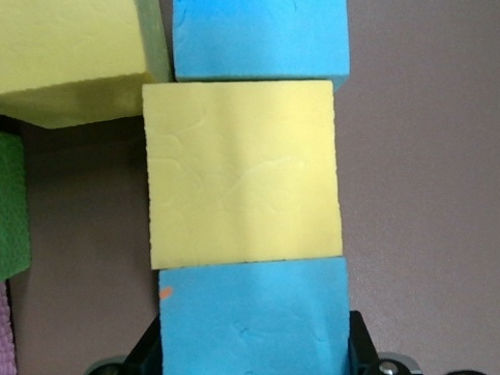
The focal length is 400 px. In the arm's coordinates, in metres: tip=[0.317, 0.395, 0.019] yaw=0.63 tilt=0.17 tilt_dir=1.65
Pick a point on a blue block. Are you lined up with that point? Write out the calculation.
Blue block: pixel (253, 329)
Spot straight below the gripper: (259, 326)
Gap right in the picture ≈ -0.003 m
Gap up in the picture ≈ 0.012 m
Picture right, in the arm's axes = (cos(yaw), sin(yaw)) = (cos(0.63), sin(0.63)) = (0.808, 0.589)
Picture up, in the arm's axes = (-sin(yaw), cos(yaw)) = (-0.589, 0.808)
Move = gap right × picture right + gap up × picture up = -0.003 × (0.808, 0.589) + 0.012 × (-0.589, 0.808) = (-0.009, 0.008) m
Goal = tip + move = (0.317, 0.395) + (-0.009, 0.008) = (0.308, 0.403) m
Length of the move = √((-0.009)² + 0.008²) = 0.012 m
Lined up (within 0.02 m)? 0.012 < 0.02, so yes
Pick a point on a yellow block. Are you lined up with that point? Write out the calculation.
Yellow block: pixel (242, 174)
Spot straight below the gripper: (259, 326)
Gap right in the picture ≈ -0.005 m
Gap up in the picture ≈ 0.061 m
Picture right, in the arm's axes = (cos(yaw), sin(yaw)) = (cos(0.63), sin(0.63)) = (0.808, 0.589)
Picture up, in the arm's axes = (-sin(yaw), cos(yaw)) = (-0.589, 0.808)
Move = gap right × picture right + gap up × picture up = -0.005 × (0.808, 0.589) + 0.061 × (-0.589, 0.808) = (-0.040, 0.046) m
Goal = tip + move = (0.317, 0.395) + (-0.040, 0.046) = (0.277, 0.441) m
Length of the move = √((-0.040)² + 0.046²) = 0.061 m
Lined up (within 0.02 m)? 0.061 ≥ 0.02, so no
